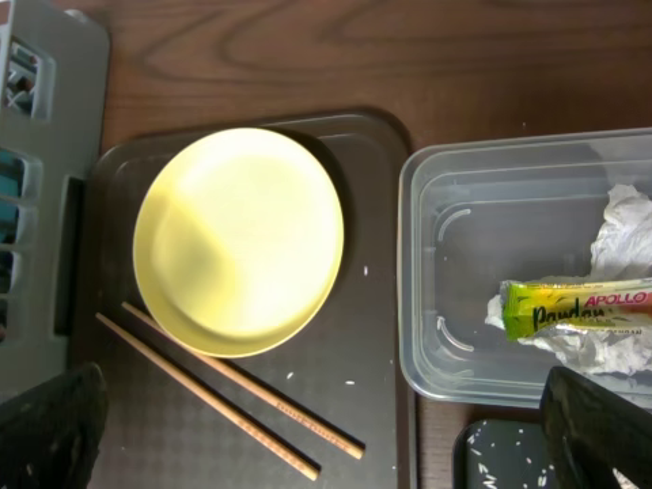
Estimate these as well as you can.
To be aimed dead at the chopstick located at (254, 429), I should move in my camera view down.
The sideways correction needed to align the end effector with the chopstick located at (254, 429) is 5 centimetres to the left.
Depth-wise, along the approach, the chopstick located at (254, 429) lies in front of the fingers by 18 centimetres.
